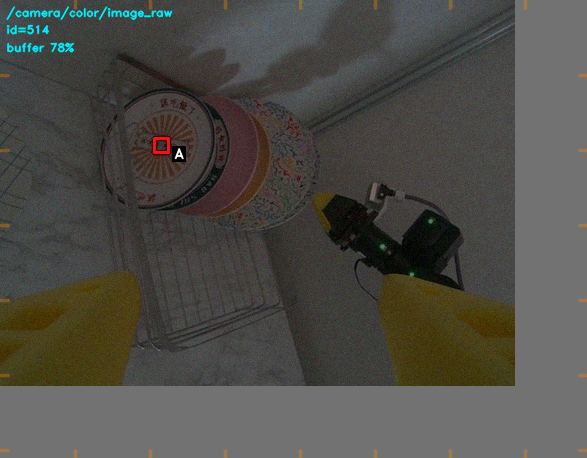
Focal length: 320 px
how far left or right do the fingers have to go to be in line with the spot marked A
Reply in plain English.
It's 0.143 m left.
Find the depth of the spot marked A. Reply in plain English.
About 0.450 m from the camera.
